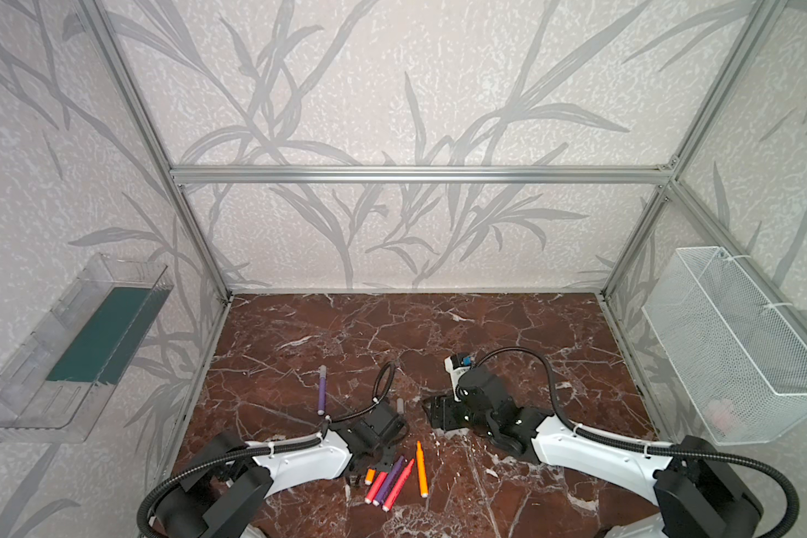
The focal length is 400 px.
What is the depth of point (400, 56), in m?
0.802
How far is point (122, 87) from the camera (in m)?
0.797
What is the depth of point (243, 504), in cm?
44.2
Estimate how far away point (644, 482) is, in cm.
47.6
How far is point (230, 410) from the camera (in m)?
0.988
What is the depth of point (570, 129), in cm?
91.2
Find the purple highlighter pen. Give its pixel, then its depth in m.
(322, 400), 0.991 m
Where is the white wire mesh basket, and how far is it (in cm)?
(756, 380), 62.4 cm
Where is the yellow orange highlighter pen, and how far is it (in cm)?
(421, 466), 88.4 cm
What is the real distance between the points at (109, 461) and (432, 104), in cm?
98.5
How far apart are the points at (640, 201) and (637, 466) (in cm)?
82.9
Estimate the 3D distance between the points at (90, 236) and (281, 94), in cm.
46.6
